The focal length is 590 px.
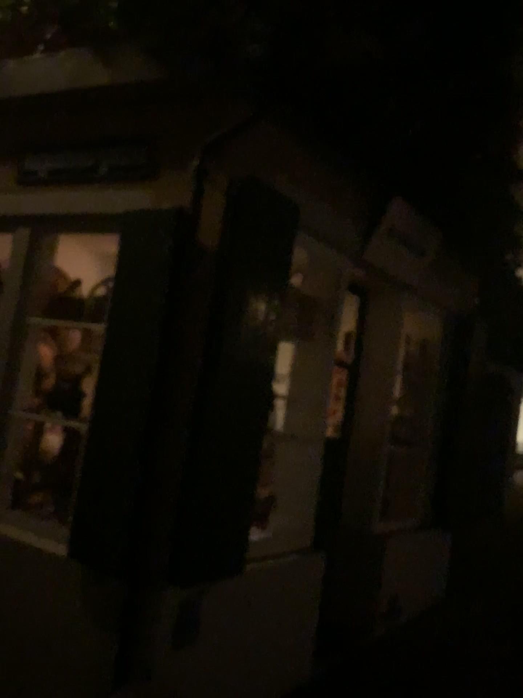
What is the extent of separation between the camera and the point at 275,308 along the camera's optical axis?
268cm

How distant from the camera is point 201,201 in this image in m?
2.50

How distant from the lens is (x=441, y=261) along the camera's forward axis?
4.31m

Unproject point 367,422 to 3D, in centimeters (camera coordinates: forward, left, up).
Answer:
(409, -74, -56)

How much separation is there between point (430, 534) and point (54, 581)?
289cm

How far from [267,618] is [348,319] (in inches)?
73.5

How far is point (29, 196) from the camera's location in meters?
3.07

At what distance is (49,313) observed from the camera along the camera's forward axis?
3023 millimetres

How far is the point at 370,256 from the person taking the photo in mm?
3605

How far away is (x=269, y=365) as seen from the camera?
2.68 meters

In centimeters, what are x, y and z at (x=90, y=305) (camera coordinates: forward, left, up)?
(300, 86, 18)

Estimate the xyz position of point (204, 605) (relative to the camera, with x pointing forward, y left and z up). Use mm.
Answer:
(2539, 241, -1129)

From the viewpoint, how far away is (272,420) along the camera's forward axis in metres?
3.43

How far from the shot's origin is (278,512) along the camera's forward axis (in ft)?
11.3
